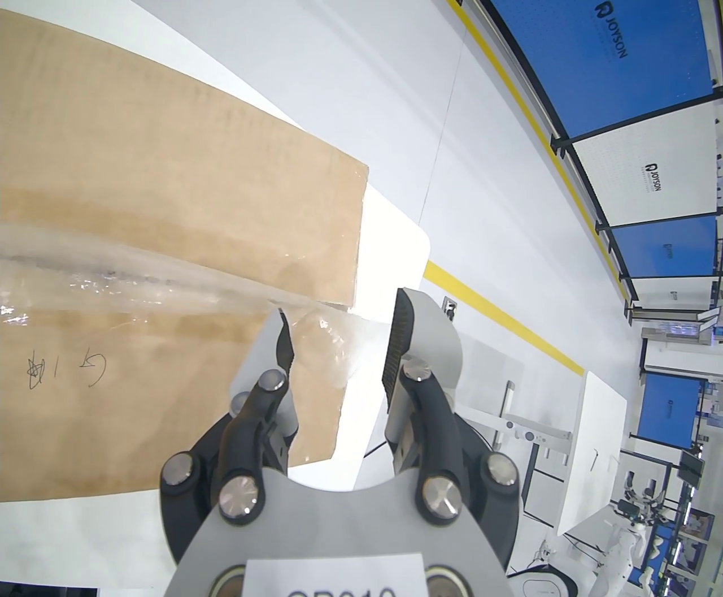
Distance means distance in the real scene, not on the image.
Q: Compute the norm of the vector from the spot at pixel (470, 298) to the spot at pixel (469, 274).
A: As the crow flies, the spot at pixel (470, 298) to the spot at pixel (469, 274) is 12.9 centimetres.
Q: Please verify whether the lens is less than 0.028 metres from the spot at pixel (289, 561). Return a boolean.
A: false
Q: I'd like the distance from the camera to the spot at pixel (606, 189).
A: From the viewpoint of this photo, the spot at pixel (606, 189) is 251.3 centimetres away.
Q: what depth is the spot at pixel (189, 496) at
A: The spot at pixel (189, 496) lies at roughly 6.5 centimetres from the camera.
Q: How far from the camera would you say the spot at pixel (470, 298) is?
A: In camera coordinates, the spot at pixel (470, 298) has a depth of 143.4 centimetres.
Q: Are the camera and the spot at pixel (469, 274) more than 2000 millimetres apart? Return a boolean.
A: false
